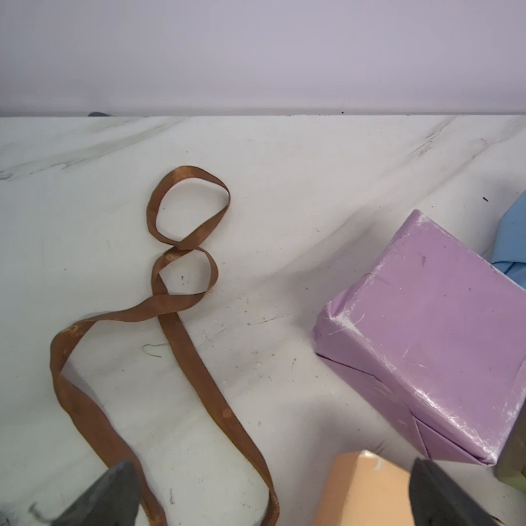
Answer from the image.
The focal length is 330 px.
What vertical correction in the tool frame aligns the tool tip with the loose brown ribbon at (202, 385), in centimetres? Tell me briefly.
Move the gripper 10.4 cm down.
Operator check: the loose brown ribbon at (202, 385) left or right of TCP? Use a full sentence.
Compared with the jaws, the loose brown ribbon at (202, 385) is off to the left.
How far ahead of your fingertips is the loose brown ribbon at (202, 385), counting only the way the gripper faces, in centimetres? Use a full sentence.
In the pointing direction, the distance still to close between the jaws and the loose brown ribbon at (202, 385) is 15.3 cm.
